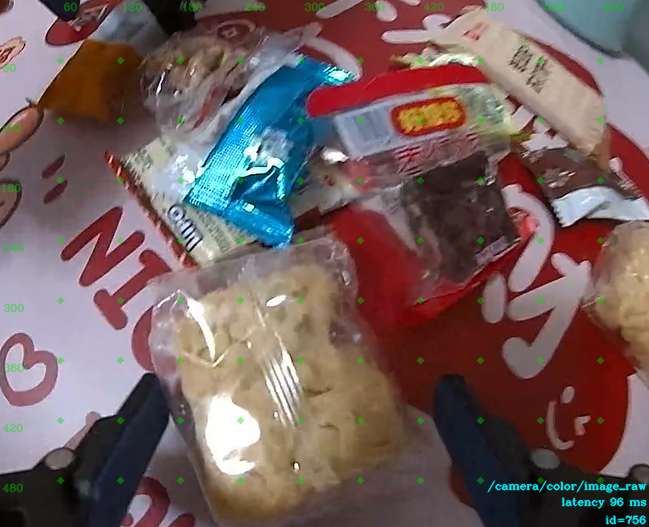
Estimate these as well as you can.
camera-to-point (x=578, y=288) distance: 15.9 centimetres.
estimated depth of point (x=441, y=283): 13.4 centimetres.
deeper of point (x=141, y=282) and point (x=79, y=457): Point (x=141, y=282).
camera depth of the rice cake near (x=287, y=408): 9.7 centimetres.
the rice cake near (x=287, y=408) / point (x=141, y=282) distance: 7.4 centimetres.
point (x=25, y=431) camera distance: 10.5 centimetres.
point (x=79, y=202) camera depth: 14.0 centimetres.
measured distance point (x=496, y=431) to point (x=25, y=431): 15.5 centimetres.
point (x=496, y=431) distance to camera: 7.9 centimetres.
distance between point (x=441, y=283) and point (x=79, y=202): 14.7 centimetres.
